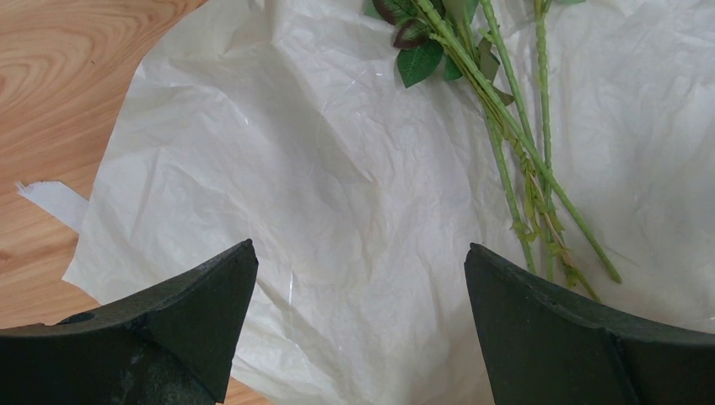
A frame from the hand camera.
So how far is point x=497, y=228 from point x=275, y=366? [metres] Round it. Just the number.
0.20
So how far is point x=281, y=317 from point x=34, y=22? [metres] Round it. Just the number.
0.27
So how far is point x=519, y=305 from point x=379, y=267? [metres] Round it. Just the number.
0.19
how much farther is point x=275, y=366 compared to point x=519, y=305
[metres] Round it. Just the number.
0.17
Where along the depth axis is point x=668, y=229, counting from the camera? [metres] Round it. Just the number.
0.30
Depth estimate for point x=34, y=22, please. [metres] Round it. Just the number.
0.25
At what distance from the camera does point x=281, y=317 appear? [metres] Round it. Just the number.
0.26
